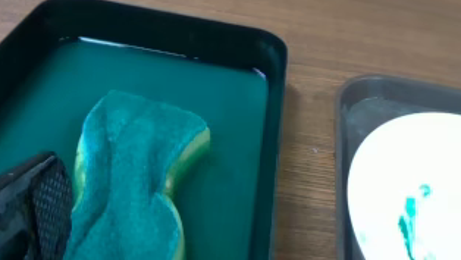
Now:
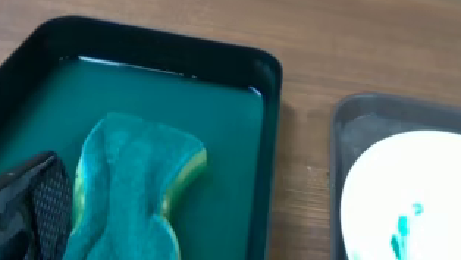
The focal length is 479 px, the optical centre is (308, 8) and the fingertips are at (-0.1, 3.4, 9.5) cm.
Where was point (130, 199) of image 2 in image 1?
[132, 177]
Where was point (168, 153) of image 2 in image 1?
[170, 132]
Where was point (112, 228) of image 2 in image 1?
[113, 205]
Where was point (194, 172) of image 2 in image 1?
[197, 151]
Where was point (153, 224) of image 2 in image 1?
[155, 202]
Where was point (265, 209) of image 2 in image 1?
[270, 188]
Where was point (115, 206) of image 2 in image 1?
[116, 183]
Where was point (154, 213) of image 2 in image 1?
[157, 192]
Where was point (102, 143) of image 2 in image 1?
[103, 121]
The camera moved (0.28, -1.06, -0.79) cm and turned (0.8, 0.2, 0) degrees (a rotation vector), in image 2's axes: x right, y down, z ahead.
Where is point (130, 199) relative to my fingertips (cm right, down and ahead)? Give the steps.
In image 1: (132, 177)
Lens distortion: small
Corrected for the turn = (132, 177) rotated by (-0.8, -0.2, 0) degrees = (129, 185)
Disparity in y = 185 - 199 = -14 px
Pixels from centre = 185 - 8 = 177 px
Depth = (focal length * move down - pixels from centre * move ahead) / disparity = (479 * (-1.06) - 177 * (-0.79)) / (-14) = (-507.74 - (-139.83)) / (-14) = -367.91 / (-14) = 26.3 cm
Right of the camera = (x - centre x) * depth / focal length = (130 - 308) * 26.3 / 479 = -9.8 cm
Down from the camera = (y - centre y) * depth / focal length = (199 - 8) * 26.3 / 479 = 10.5 cm
Offset = (right, down, depth) - fingertips = (-9.8, 10.5, 26.3) - (-0.1, 3.4, 9.5) = (-9.7, 7.1, 16.8) cm
Between the fingers? no
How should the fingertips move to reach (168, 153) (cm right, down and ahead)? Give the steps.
In image 1: (170, 132)
Lens distortion: small
Corrected for the turn = (170, 132) rotated by (-0.8, -0.2, 0) degrees = (168, 139)
Disparity in y = 139 - 153 = -14 px
Pixels from centre = 139 - 8 = 131 px
Depth = (focal length * move down - pixels from centre * move ahead) / disparity = (479 * (-1.06) - 131 * (-0.79)) / (-14) = (-507.74 - (-103.49)) / (-14) = -404.25 / (-14) = 28.9 cm
Right of the camera = (x - centre x) * depth / focal length = (168 - 308) * 28.9 / 479 = -8.4 cm
Down from the camera = (y - centre y) * depth / focal length = (153 - 8) * 28.9 / 479 = 8.7 cm
Offset = (right, down, depth) - fingertips = (-8.4, 8.7, 28.9) - (-0.1, 3.4, 9.5) = (-8.3, 5.3, 19.4) cm
Between the fingers? no
